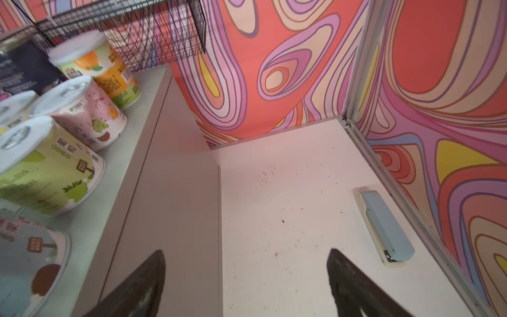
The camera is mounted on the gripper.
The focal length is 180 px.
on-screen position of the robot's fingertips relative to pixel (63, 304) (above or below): Above.
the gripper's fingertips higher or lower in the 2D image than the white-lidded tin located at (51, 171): Lower.
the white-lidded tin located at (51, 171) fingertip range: 0.19 m.
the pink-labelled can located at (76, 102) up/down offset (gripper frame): Up by 0.05 m.
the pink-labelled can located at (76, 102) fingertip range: 0.24 m.
